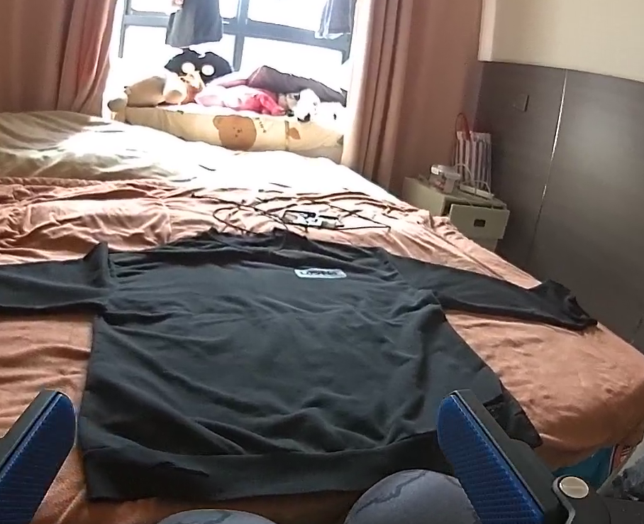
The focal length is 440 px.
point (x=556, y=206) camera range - 176 cm
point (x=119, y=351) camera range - 48 cm
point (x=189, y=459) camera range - 35 cm
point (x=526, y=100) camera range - 188 cm
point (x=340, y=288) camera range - 79 cm
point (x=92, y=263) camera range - 70 cm
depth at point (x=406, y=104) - 201 cm
